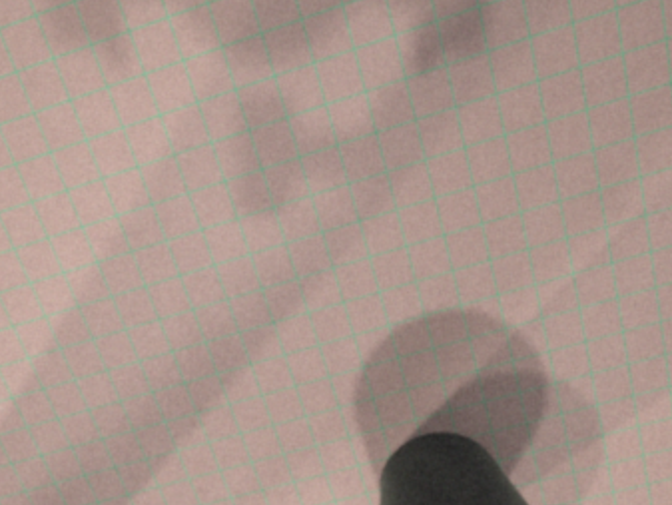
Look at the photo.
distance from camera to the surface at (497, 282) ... 25.6cm
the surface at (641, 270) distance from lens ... 25.6cm
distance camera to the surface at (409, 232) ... 25.0cm
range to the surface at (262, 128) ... 23.9cm
